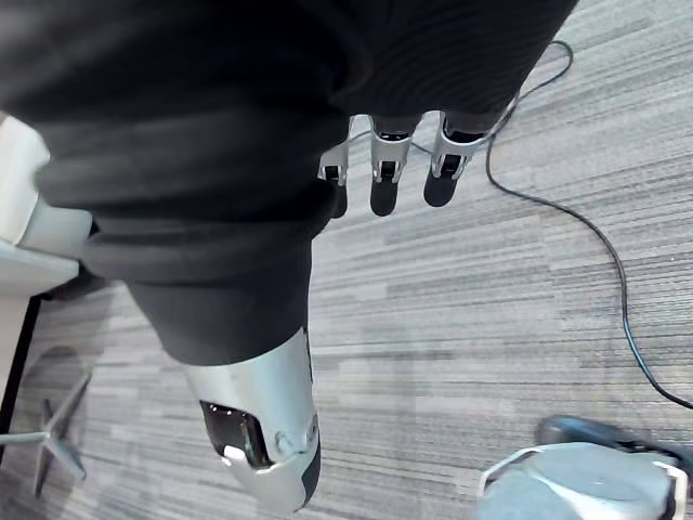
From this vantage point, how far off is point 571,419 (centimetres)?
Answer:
46.9 centimetres from the camera.
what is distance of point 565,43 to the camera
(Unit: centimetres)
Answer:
Roughly 61.5 centimetres from the viewpoint.
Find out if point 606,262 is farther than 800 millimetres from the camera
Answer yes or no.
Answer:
No
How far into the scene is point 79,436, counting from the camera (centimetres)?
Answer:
The depth is 117.5 centimetres.
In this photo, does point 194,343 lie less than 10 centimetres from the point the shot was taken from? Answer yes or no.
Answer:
Yes
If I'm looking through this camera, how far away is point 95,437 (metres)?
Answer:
Point 95,437 sits about 1.115 metres away.
